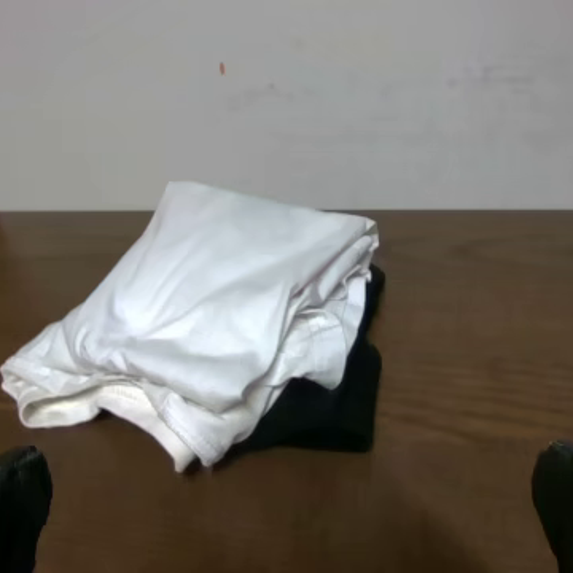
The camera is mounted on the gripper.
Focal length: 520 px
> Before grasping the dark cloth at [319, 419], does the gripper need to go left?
No.
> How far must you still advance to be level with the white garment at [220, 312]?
About 0.197 m.
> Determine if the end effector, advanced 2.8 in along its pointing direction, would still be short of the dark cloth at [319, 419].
Yes.
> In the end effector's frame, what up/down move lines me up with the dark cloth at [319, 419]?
0.126 m down.
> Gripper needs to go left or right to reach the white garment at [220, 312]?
Left.
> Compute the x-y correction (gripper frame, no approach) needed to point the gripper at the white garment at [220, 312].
0.044 m left, 0.076 m down.
